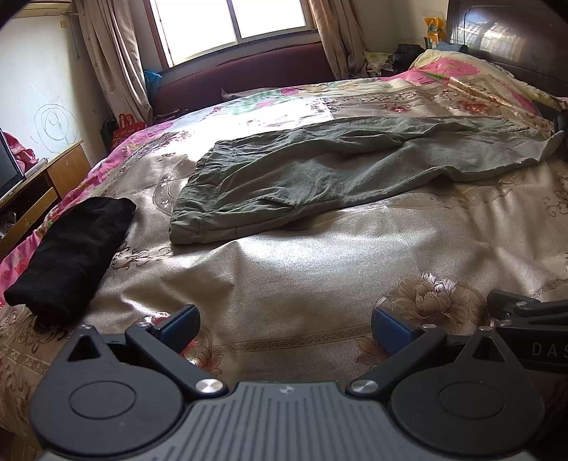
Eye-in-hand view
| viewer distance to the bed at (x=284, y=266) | 22.3 centimetres. |
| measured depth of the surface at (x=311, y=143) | 36.7 centimetres. |
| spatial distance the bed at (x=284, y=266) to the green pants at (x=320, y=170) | 15.3 centimetres. |
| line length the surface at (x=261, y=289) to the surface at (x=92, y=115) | 268.0 centimetres. |
